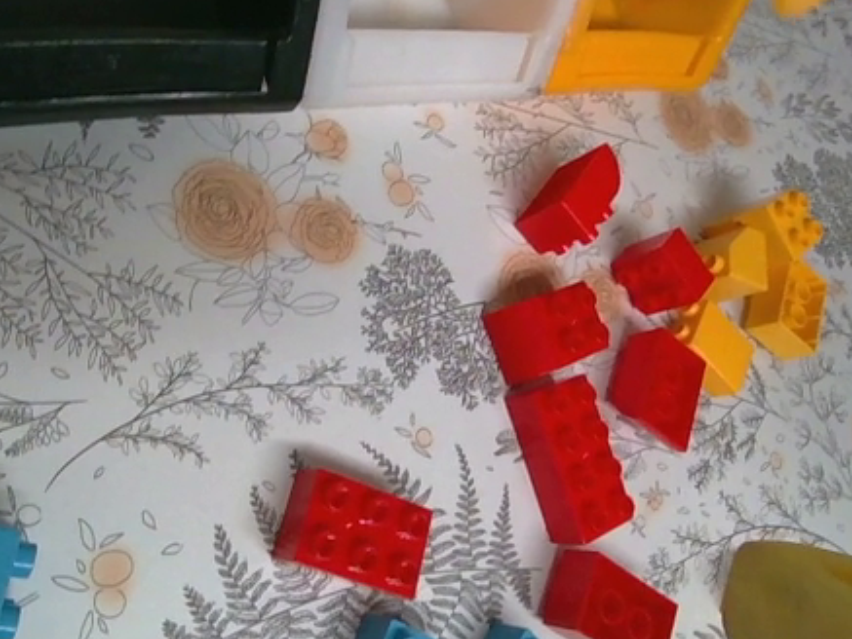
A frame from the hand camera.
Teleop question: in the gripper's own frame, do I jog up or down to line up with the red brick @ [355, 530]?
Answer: Down
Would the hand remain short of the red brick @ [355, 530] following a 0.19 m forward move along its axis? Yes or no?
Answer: No
